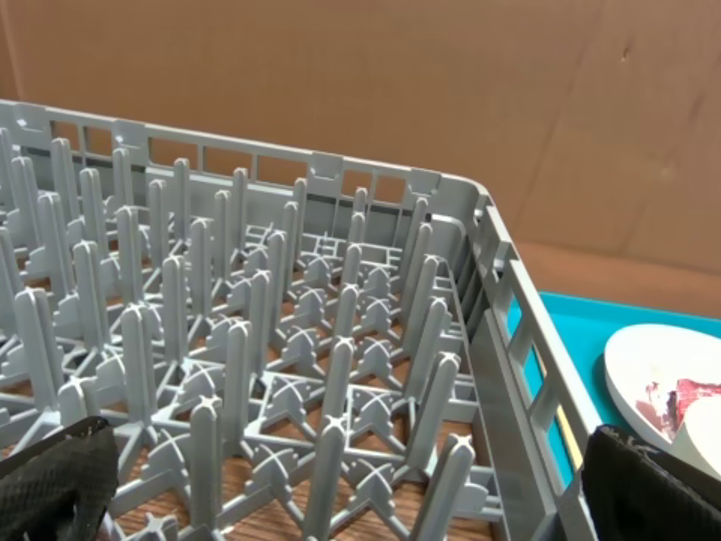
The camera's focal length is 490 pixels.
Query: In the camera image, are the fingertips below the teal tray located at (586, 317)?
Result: yes
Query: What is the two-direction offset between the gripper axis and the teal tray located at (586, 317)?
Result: right: 22.3 cm / down: 17.1 cm
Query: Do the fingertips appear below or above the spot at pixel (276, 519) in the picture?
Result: above
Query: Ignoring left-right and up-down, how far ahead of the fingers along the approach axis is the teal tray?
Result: 32.7 cm
